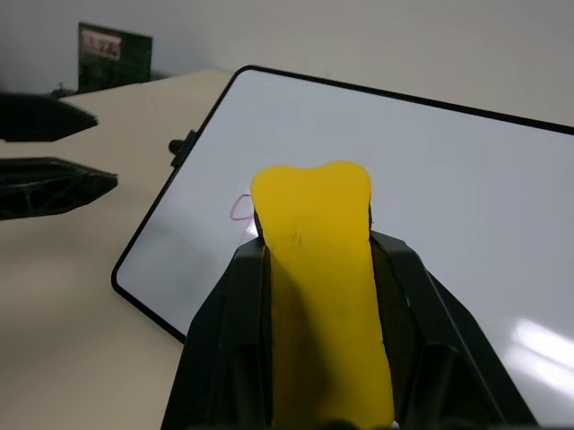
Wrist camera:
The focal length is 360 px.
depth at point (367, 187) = 0.099 meters
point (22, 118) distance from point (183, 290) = 0.143 meters
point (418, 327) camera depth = 0.064 meters
